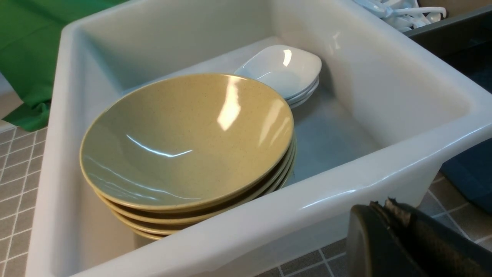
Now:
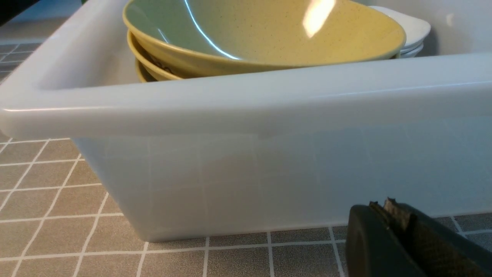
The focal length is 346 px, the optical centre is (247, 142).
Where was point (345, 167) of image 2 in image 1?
[272, 243]
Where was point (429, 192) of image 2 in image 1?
[334, 231]
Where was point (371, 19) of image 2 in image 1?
[269, 97]
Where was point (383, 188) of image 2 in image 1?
[302, 241]
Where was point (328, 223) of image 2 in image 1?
[276, 266]
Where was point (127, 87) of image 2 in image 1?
[115, 263]
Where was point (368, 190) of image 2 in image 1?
[293, 245]
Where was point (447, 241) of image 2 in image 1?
on the gripper
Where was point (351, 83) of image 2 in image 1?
[253, 222]
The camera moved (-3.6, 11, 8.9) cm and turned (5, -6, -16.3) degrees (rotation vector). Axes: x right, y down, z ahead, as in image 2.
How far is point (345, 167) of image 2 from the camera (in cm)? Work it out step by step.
Same point in image 1: (272, 243)
Lens distortion: small
Without the rotation = (272, 243) rotated by (-5, 6, 16.3) degrees = (275, 286)
Parallax in y = 286 - 167 = 119 px
Pixels from centre = 286 - 142 = 144 px
Depth = (focal length * move down - pixels from centre * move ahead) / parallax = (346 * 11 - 144 * 8.9) / 119 = (3806 - 1281.6) / 119 = 2524.4 / 119 = 21.2 cm
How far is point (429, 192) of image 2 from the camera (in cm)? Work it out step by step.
Same point in image 1: (334, 231)
Lens distortion: small
Without the rotation = (334, 231) rotated by (-5, 6, 16.3) degrees = (341, 294)
Parallax in y = 294 - 192 = 102 px
Pixels from centre = 294 - 142 = 152 px
Depth = (focal length * move down - pixels from centre * move ahead) / parallax = (346 * 11 - 152 * 8.9) / 102 = (3806 - 1352.8) / 102 = 2453.2 / 102 = 24.1 cm
